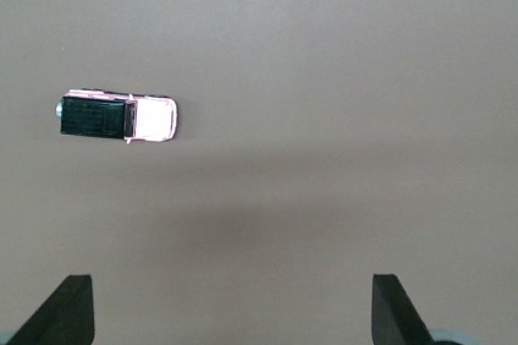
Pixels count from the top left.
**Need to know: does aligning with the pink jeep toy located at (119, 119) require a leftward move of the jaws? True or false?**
true

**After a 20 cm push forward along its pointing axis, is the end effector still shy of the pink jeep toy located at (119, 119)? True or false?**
true

